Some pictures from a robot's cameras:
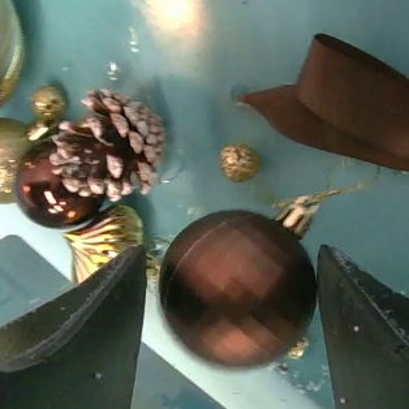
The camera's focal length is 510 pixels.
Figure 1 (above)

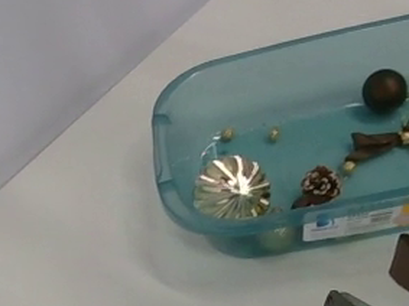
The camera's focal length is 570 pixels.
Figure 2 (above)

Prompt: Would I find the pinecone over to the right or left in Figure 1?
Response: left

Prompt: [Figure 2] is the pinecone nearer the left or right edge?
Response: right

